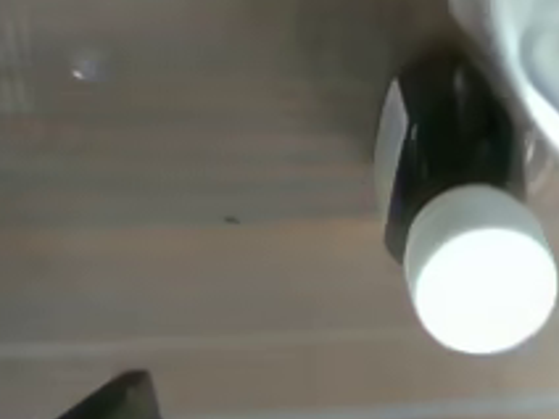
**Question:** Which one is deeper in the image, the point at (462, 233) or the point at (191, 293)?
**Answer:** the point at (191, 293)

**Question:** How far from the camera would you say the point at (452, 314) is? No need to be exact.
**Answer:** 7 in

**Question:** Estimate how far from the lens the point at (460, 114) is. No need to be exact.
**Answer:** 9 in

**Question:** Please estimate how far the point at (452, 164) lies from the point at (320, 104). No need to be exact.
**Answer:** 3 in

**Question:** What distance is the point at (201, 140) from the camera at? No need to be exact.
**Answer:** 11 in

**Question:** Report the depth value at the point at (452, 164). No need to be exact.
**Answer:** 8 in

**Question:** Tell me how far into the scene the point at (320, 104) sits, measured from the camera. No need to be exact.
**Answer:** 11 in

